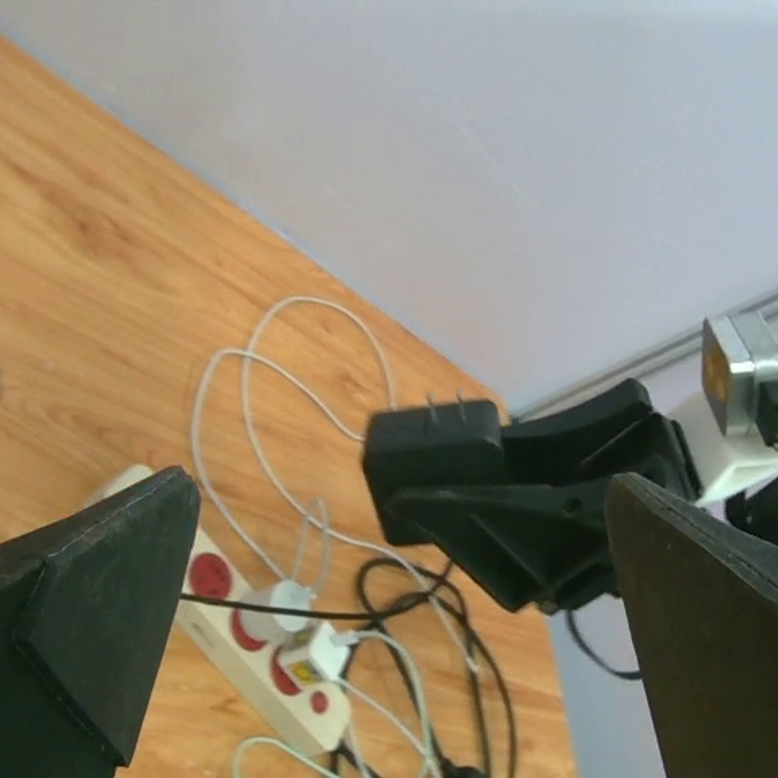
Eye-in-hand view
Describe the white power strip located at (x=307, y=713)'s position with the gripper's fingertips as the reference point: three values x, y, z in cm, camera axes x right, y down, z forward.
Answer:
(-7.1, 20.9, 34.9)
